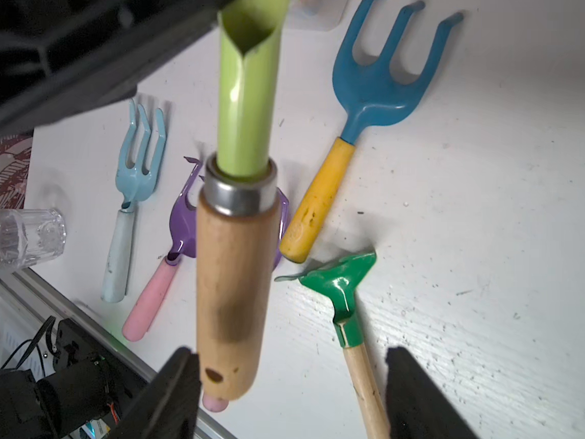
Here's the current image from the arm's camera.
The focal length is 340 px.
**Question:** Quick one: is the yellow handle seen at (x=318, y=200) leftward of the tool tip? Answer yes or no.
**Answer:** No.

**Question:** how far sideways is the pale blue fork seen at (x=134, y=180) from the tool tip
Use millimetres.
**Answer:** About 174mm left, I think.

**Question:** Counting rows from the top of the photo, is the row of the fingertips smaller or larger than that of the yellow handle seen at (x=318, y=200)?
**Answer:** The row number is larger for the fingertips.

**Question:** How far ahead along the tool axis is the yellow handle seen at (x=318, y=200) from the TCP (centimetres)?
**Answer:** Roughly 17.0cm.

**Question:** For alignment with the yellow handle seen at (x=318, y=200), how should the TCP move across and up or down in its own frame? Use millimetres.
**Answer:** The gripper should go 25mm right and 53mm down.

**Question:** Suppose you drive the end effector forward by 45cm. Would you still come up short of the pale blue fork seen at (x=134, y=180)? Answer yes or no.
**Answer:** No.

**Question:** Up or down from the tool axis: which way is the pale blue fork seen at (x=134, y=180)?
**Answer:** The gripper should go down.

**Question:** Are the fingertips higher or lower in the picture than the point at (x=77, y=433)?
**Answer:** The fingertips are higher in the picture.

